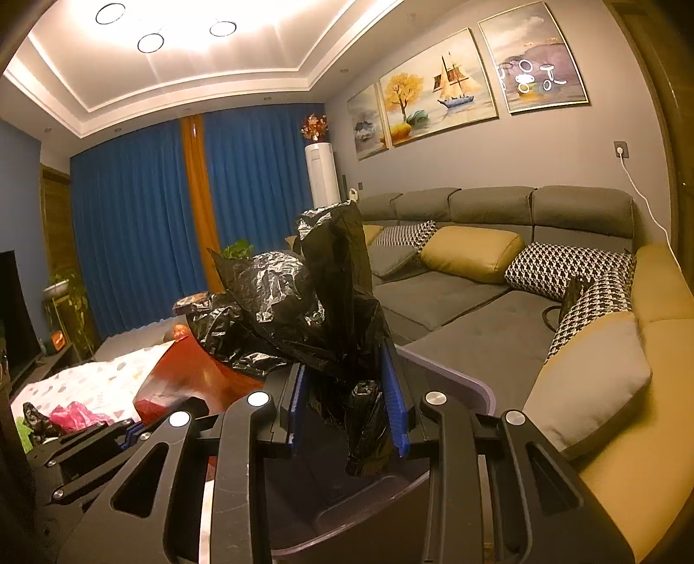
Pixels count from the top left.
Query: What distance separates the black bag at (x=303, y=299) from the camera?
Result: 11.5 centimetres.
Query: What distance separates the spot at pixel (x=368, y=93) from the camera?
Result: 234.5 centimetres.
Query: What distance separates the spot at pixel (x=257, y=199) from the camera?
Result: 305.7 centimetres.
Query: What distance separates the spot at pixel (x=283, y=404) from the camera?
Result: 7.7 centimetres.
